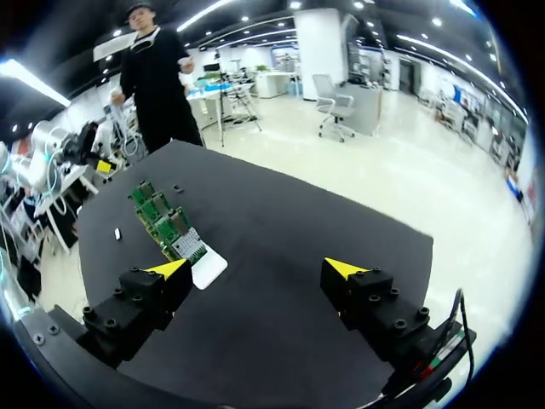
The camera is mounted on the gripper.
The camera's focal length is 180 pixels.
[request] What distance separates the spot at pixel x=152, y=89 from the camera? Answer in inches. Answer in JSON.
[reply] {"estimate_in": 31.0}
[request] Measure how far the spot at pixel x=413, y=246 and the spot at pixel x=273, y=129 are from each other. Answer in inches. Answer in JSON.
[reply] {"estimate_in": 107.4}
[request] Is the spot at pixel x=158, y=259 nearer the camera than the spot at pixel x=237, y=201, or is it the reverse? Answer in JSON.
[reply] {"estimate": "spot at pixel x=158, y=259"}
